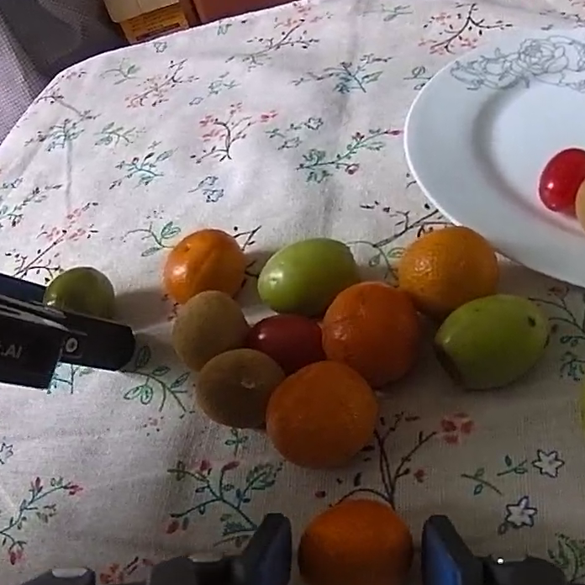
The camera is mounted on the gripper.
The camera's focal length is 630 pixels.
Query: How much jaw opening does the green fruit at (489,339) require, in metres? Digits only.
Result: 0.034
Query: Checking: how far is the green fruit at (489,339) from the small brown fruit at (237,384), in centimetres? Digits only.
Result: 7.8
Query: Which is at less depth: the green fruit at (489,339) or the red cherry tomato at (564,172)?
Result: green fruit
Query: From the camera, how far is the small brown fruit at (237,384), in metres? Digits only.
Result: 0.191
